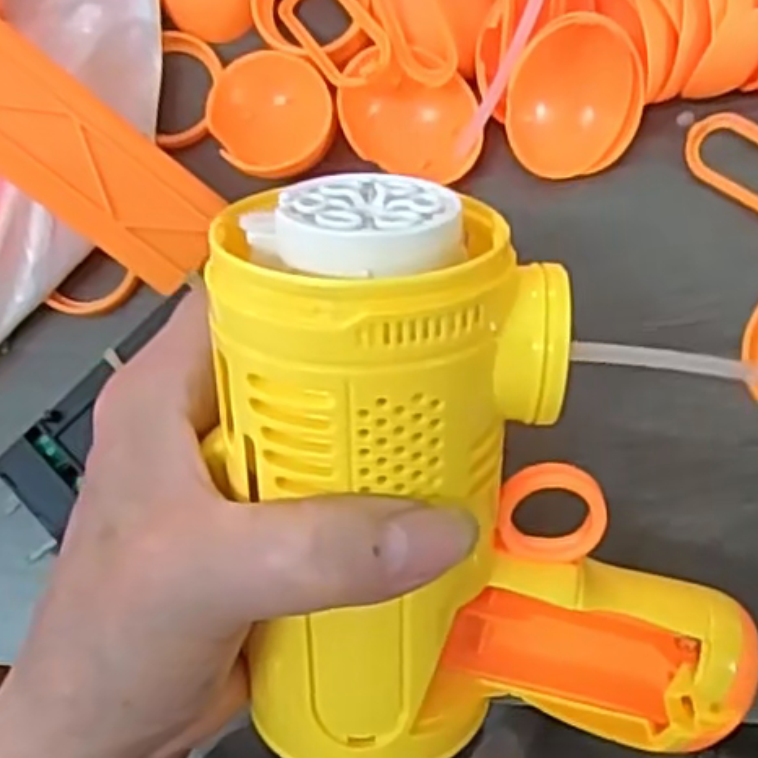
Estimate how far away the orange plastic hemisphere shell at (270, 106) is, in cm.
29.1
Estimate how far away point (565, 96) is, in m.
0.271
